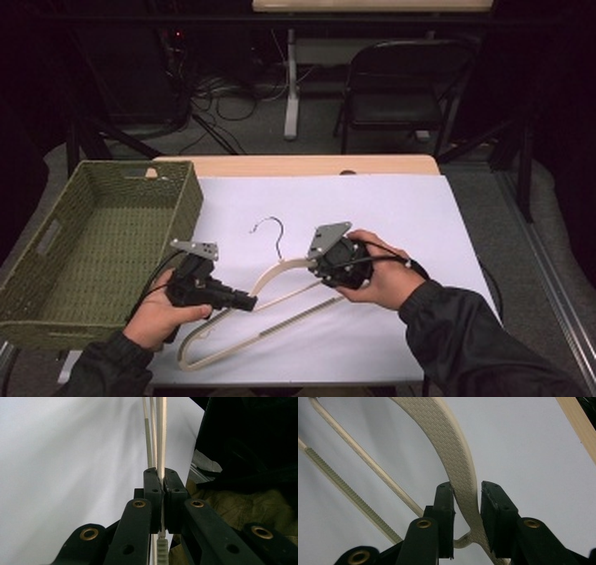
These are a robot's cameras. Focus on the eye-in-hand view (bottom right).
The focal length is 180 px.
Input: distance camera the spot at (535, 436)
1) 167 mm
2) 592 mm
3) 314 mm
Output: 3
Input: What distance is the spot at (519, 489) from the camera at?
1) 65 mm
2) 104 mm
3) 268 mm
4) 167 mm
Output: 3
Input: How much is the distance from the spot at (327, 495) to the spot at (384, 432)?
1) 106 mm
2) 203 mm
Output: 1
Input: please estimate depth for the spot at (425, 438)
1) 410 mm
2) 257 mm
Output: 2
Input: Work out whether the spot at (310, 540) or the spot at (384, 432) is the more distant one.
1) the spot at (310, 540)
2) the spot at (384, 432)
Output: 2
